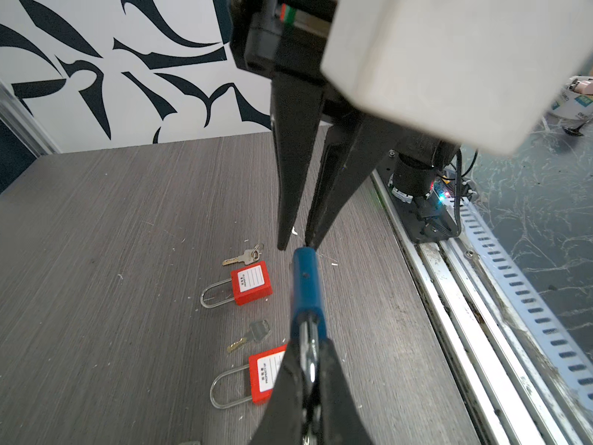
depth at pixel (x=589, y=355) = 24.6 cm
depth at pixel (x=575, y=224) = 34.2 cm
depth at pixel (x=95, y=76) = 53.5 cm
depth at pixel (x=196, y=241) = 39.2 cm
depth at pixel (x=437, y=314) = 29.2 cm
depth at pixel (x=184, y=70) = 53.8 cm
